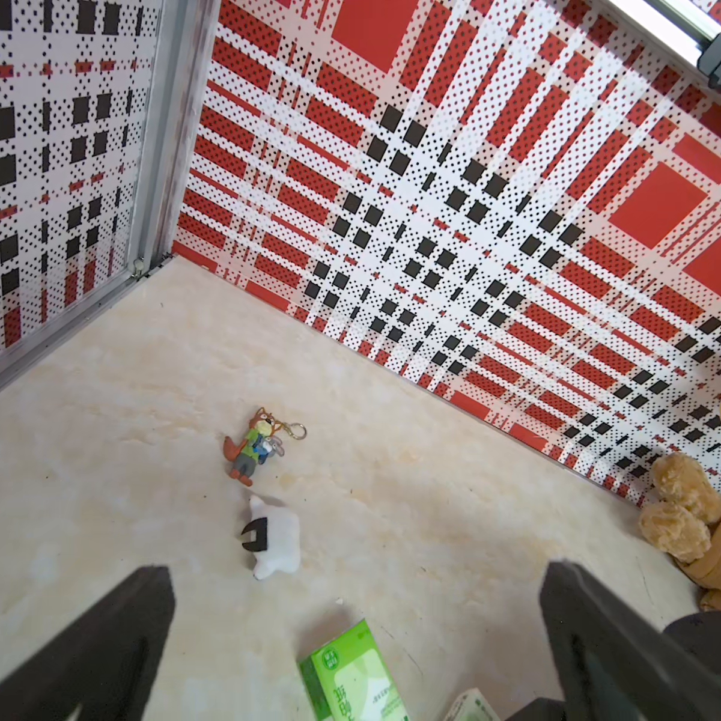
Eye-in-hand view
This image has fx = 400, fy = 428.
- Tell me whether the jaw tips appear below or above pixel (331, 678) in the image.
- The jaw tips appear above pixel (331, 678) in the image.
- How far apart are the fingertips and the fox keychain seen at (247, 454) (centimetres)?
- About 30.1 centimetres.
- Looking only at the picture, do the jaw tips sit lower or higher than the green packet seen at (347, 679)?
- In the picture, the jaw tips appear higher than the green packet seen at (347, 679).
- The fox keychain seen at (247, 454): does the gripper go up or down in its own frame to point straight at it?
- Move down.
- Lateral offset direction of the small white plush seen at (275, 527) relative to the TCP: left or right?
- The small white plush seen at (275, 527)? left.
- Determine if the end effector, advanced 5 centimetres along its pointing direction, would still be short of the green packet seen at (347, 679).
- yes
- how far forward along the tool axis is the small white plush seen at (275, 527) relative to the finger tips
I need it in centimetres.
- 17.5 centimetres or so.
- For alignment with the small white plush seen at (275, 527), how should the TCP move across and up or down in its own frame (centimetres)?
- Shift 6.4 centimetres left and 18.0 centimetres down.
